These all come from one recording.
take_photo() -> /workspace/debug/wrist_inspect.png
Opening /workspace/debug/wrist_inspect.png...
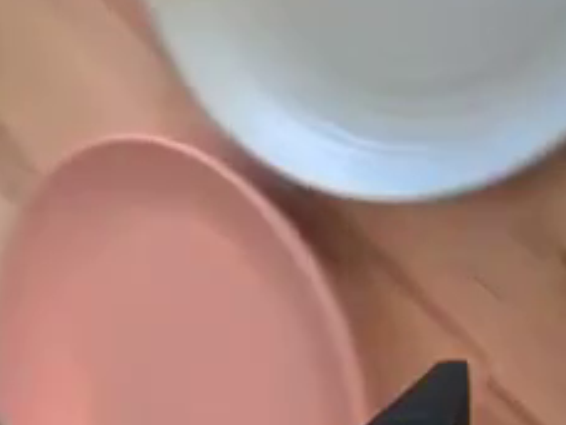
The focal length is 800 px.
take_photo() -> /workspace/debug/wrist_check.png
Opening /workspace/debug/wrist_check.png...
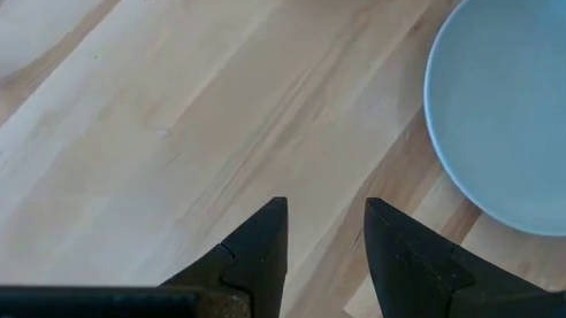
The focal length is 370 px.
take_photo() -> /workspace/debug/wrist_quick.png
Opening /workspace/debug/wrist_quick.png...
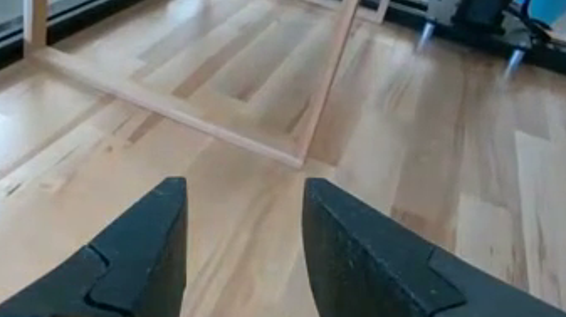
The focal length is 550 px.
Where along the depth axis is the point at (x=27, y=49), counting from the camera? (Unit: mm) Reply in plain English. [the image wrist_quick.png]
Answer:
From where the picture was taken, the point at (x=27, y=49) is about 431 millimeters away.
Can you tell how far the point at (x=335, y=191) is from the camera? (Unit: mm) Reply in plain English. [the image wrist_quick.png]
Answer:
The point at (x=335, y=191) has a depth from the camera of 102 millimeters.
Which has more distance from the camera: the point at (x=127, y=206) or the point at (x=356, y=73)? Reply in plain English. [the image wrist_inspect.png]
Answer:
Between the point at (x=127, y=206) and the point at (x=356, y=73), the one that lies farther from the camera is the point at (x=127, y=206).
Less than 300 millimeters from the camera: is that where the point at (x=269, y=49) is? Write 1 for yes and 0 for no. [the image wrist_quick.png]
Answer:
0
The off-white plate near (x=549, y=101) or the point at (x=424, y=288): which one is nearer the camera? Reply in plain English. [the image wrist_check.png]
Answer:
Comparing how far the off-white plate near (x=549, y=101) and the point at (x=424, y=288) are from the camera, the nearer is the point at (x=424, y=288).
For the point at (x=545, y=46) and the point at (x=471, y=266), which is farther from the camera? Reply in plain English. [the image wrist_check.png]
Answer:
Between the point at (x=545, y=46) and the point at (x=471, y=266), the more distant from the lens is the point at (x=545, y=46).
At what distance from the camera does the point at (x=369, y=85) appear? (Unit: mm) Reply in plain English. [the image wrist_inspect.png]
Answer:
By my estimate, the point at (x=369, y=85) is 257 millimeters from the camera.
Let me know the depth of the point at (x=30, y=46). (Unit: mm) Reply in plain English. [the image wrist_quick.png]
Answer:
The point at (x=30, y=46) appears at a camera distance of 429 millimeters.
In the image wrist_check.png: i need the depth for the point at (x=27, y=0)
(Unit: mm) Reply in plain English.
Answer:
The distance between the lens and the point at (x=27, y=0) is 266 millimeters.
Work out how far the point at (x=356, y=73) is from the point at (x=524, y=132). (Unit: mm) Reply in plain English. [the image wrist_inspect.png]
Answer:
The actual distance between the point at (x=356, y=73) and the point at (x=524, y=132) is close to 72 millimeters.
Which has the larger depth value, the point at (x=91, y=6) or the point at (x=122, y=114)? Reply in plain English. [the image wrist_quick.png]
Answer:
Of the two, the point at (x=91, y=6) and the point at (x=122, y=114), the farther is the point at (x=91, y=6).
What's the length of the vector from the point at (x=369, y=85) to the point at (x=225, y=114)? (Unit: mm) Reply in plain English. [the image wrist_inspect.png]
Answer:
From the point at (x=369, y=85) to the point at (x=225, y=114) it is 47 millimeters.
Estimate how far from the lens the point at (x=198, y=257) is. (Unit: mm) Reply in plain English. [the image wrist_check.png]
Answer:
The point at (x=198, y=257) sits 266 millimeters from the camera.
